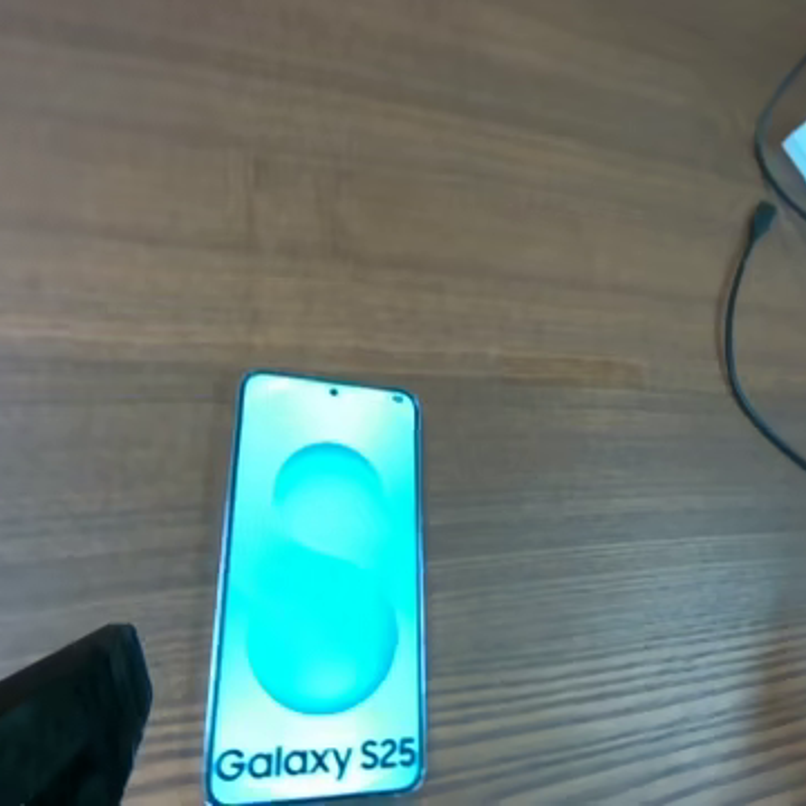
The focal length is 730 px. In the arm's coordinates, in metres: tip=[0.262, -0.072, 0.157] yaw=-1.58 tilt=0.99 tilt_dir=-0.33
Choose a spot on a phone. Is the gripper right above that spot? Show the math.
Phone: pixel (316, 657)
Going straight down, the gripper lands at: (275, 715)
Gap right in the image ≈ 0.011 m
Gap up in the image ≈ 0.018 m
Image right, in the arm's axes = (cos(yaw), sin(yaw)) = (cos(-1.58), sin(-1.58)) = (-0.009, -1.000)
Image up, in the arm's axes = (-sin(yaw), cos(yaw)) = (1.000, -0.009)
Move = gap right * image right + gap up * image up = 0.011 * (-0.009, -1.000) + 0.018 * (1.000, -0.009) = (0.018, -0.011) m
New position = tip + move = (0.262, -0.072) + (0.018, -0.011) = (0.280, -0.083) m
Length of the move = sqrt(0.018^2 + (-0.011)^2) = 0.021 m
Lined up (within 0.02 m)? 0.021 >= 0.02, so no
